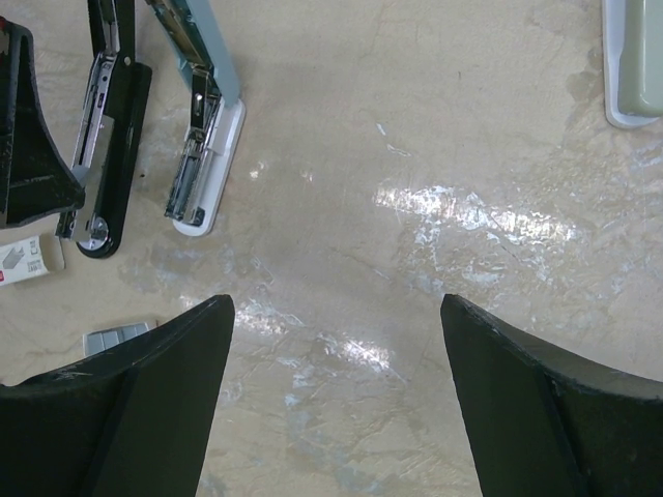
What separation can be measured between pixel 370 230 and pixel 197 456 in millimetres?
193

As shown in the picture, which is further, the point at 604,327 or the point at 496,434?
the point at 604,327

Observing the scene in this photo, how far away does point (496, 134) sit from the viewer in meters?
0.265

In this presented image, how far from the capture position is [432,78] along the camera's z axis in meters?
0.272

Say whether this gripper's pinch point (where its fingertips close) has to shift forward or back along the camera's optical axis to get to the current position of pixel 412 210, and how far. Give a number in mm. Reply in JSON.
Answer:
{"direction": "forward", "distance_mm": 126}

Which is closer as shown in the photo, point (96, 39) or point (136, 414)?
point (136, 414)

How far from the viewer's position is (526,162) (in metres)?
0.262

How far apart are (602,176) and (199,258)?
0.917 ft

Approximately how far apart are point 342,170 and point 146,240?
160mm

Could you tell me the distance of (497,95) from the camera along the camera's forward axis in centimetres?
26.5

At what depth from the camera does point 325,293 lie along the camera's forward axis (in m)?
0.287

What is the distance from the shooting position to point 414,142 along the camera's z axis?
27.5 centimetres

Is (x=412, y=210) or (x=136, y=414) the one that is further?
(x=412, y=210)

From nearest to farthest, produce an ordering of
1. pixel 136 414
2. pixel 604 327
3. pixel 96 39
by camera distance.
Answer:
pixel 136 414 < pixel 604 327 < pixel 96 39

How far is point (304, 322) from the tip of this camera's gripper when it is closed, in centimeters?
14.5

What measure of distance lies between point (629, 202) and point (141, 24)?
0.369 m

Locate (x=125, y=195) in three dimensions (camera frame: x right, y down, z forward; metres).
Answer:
(-0.165, -0.046, 0.312)

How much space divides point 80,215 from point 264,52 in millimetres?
177

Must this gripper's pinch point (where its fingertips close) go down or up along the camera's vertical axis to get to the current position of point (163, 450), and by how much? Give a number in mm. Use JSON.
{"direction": "down", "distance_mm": 26}

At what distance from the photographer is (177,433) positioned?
0.099 meters

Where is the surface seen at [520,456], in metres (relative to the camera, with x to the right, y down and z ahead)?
(0.038, 0.043, 0.086)

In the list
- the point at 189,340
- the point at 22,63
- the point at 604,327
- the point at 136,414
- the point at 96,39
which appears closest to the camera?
the point at 136,414

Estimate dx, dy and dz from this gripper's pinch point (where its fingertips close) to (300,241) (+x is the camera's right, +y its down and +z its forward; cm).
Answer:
(-2.6, -2.7, 14.0)

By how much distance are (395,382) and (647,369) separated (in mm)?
158

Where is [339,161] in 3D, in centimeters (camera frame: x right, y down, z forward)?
(0.0, -6.5, 28.4)

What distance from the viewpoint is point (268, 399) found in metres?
0.295

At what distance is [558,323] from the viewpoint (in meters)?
0.260
